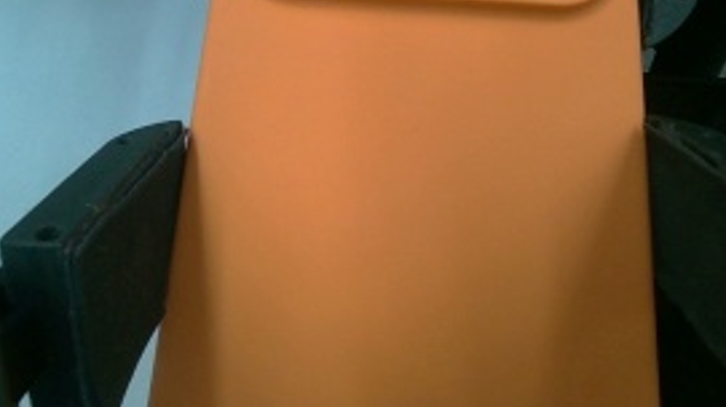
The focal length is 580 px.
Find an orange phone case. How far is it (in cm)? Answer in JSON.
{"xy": [411, 298], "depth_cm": 8.0}
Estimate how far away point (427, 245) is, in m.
0.082
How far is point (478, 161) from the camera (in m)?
0.086
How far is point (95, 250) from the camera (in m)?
0.062
